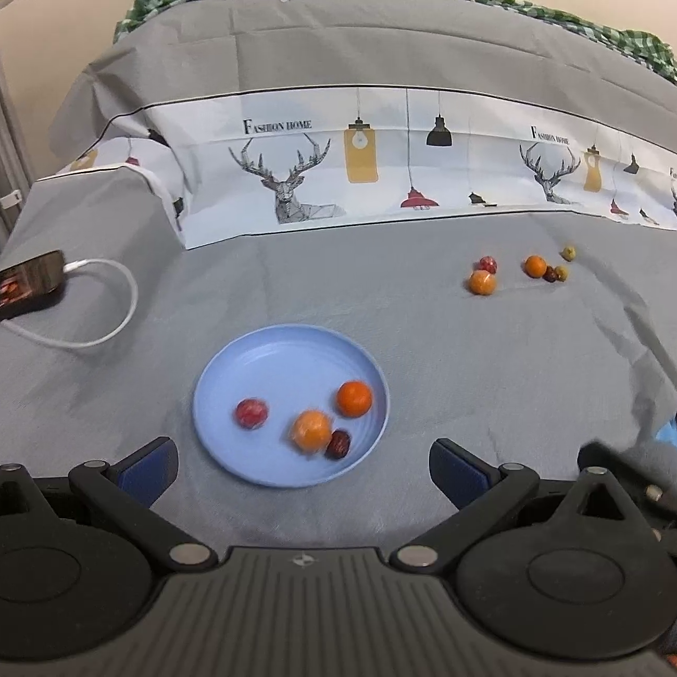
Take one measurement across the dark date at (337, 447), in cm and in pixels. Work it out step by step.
True size ≈ 3.0 cm
Edge pixels: (333, 460), (344, 430)
Size in pixels = √((344 − 333)² + (460 − 430)²) = 32 px
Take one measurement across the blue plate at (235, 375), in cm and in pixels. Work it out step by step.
True size ≈ 20.1 cm
Edge pixels: (192, 406), (389, 406)
Size in pixels = 389 − 192 = 197 px
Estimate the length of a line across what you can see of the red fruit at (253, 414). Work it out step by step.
True size ≈ 3.7 cm
Edge pixels: (233, 414), (268, 414)
Size in pixels = 268 − 233 = 35 px
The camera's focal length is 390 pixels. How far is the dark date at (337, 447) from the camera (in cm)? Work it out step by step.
Depth = focal length × true size ÷ size in pixels = 390 × 3.0 ÷ 32 = 36.6 cm
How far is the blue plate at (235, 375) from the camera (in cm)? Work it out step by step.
Depth = focal length × true size ÷ size in pixels = 390 × 20.1 ÷ 197 = 39.8 cm
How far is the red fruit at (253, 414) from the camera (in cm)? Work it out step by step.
Depth = focal length × true size ÷ size in pixels = 390 × 3.7 ÷ 35 = 41.2 cm
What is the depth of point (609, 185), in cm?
72.2
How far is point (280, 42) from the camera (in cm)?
54.8
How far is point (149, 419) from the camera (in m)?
0.344
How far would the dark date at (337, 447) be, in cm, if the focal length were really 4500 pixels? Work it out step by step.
Depth = focal length × true size ÷ size in pixels = 4500 × 3.0 ÷ 32 = 421.9 cm
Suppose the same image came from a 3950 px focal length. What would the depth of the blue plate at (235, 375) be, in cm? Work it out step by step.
Depth = focal length × true size ÷ size in pixels = 3950 × 20.1 ÷ 197 = 403.0 cm
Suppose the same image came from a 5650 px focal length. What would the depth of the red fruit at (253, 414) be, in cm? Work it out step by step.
Depth = focal length × true size ÷ size in pixels = 5650 × 3.7 ÷ 35 = 597.3 cm
